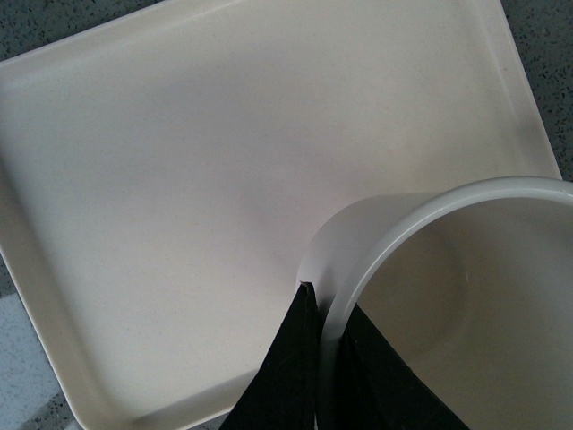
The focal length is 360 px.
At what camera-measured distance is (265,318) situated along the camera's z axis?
0.649 ft

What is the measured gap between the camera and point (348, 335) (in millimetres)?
76

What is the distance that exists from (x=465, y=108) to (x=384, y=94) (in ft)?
0.16

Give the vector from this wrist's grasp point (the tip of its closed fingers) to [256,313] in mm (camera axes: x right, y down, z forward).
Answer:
(-25, 30, 96)

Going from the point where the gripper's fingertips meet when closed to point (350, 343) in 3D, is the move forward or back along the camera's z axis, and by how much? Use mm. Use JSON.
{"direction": "back", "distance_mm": 28}

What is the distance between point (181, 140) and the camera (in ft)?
0.65

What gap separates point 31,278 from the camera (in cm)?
19.1

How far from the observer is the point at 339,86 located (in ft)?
0.66

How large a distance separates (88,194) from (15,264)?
0.171ft

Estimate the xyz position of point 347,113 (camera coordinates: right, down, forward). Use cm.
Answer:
(3.5, -6.0, 20.1)

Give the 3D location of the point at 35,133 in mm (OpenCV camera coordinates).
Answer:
(-136, -47, 192)

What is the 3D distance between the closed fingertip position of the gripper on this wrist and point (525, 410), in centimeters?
8.0

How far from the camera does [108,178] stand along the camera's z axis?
0.638ft

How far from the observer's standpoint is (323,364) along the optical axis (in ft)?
0.26

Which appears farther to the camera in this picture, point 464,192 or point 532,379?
point 532,379

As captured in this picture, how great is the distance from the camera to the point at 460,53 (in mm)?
204

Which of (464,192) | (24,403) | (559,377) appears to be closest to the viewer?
(464,192)

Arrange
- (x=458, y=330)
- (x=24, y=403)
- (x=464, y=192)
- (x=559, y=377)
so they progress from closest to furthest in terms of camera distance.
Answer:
(x=464, y=192) → (x=559, y=377) → (x=458, y=330) → (x=24, y=403)

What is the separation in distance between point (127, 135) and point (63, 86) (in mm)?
44

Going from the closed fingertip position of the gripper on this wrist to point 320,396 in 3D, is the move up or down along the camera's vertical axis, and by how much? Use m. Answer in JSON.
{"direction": "down", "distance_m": 0.017}

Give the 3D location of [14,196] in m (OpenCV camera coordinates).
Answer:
(-0.147, -0.013, 0.192)

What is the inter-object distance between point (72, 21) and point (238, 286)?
0.17 metres

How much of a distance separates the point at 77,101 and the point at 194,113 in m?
0.06

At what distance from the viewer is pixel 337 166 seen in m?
0.20

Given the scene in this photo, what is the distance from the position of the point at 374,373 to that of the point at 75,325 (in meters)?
0.18

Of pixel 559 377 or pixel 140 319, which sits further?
pixel 140 319

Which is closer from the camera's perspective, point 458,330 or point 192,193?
point 458,330
